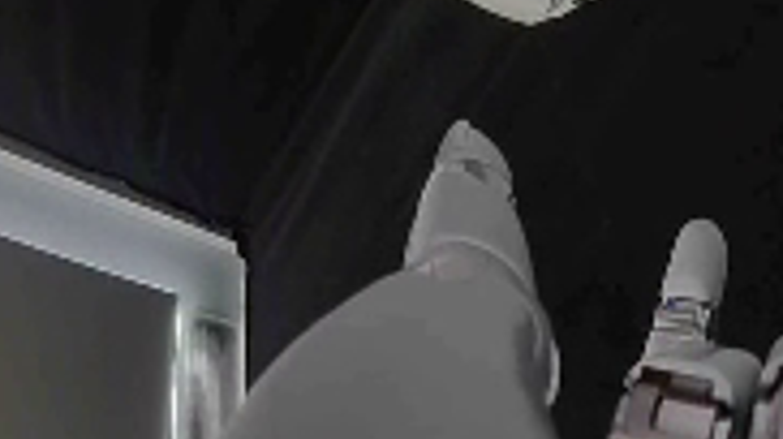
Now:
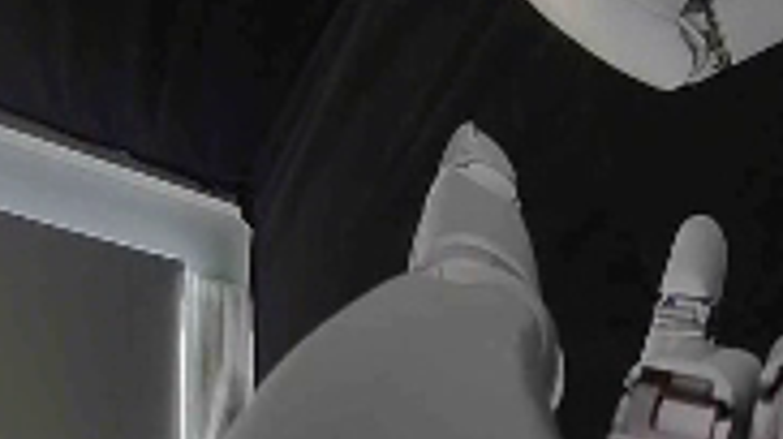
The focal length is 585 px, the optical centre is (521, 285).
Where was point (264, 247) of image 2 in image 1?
[260, 282]
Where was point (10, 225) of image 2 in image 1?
[4, 248]
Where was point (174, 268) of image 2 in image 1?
[168, 302]
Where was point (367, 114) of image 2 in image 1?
[367, 161]
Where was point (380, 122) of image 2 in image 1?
[380, 171]
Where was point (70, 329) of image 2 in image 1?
[62, 357]
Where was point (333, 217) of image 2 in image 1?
[330, 262]
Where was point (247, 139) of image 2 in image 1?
[244, 176]
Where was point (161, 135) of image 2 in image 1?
[158, 167]
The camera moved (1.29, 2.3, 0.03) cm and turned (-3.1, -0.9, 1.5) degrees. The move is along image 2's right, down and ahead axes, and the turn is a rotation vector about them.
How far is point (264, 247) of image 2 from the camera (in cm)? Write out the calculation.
Match in image 1: (260, 282)
Lens distortion: too large to triangulate
Estimated depth ≈ 158.0 cm
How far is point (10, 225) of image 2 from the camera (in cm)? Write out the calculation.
Match in image 1: (4, 248)
Lens distortion: too large to triangulate
Estimated depth ≈ 128.3 cm
